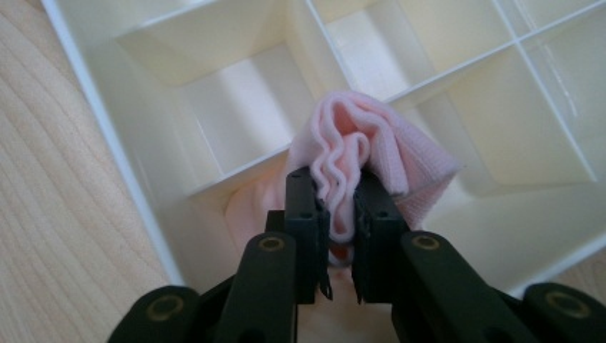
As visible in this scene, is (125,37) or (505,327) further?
(125,37)

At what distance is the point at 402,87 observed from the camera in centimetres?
15.5

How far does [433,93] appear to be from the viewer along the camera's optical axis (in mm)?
146

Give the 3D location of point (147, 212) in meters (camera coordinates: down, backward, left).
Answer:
(0.009, -0.067, 0.034)

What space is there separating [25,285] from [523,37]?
0.226m

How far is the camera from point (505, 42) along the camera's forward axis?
4.52 inches

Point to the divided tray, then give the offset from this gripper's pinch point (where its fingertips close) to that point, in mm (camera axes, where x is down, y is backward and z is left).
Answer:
(107, 135), offset (-15, 43, 52)

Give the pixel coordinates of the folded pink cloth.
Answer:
(370, 153)

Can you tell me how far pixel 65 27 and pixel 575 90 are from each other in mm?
209

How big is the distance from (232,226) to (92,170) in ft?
0.233

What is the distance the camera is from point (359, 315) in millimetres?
141

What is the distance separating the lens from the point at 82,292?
13.7 centimetres

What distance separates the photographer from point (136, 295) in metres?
0.138

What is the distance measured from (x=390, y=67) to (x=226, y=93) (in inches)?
3.25

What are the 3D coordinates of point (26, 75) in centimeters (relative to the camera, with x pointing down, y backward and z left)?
(-4.5, -14.5, 12.9)

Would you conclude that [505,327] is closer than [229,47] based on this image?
Yes

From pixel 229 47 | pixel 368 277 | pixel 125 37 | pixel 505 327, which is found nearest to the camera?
pixel 505 327

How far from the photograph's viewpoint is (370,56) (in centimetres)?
15.6

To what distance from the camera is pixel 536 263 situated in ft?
0.268
